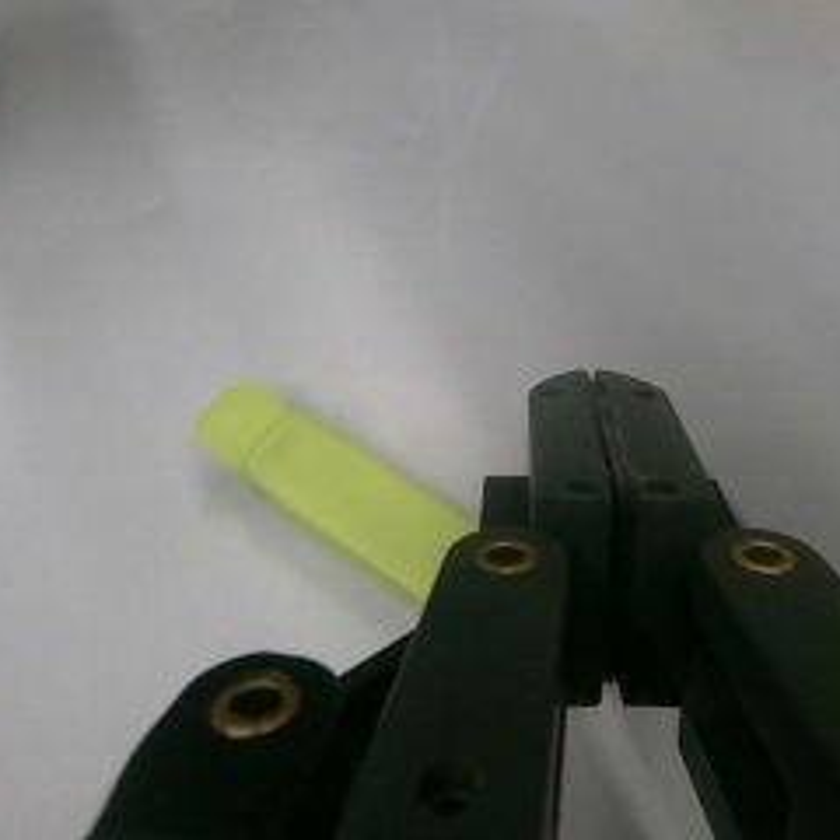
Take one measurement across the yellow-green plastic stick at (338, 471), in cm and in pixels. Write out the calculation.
Actual size ≈ 1.5 cm
Endpoints: (303, 520), (359, 444)
Size in the image = √((359 − 303)² + (520 − 444)²) = 94 px
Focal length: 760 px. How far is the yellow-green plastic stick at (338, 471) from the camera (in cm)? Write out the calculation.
Distance = focal length × actual size ÷ size in the image = 760 × 1.5 ÷ 94 = 12.1 cm
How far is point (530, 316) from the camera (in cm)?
13.6
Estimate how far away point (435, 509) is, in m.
0.099
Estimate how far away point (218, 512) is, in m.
0.121
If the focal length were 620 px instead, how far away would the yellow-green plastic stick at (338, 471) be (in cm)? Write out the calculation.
Distance = focal length × actual size ÷ size in the image = 620 × 1.5 ÷ 94 = 9.9 cm
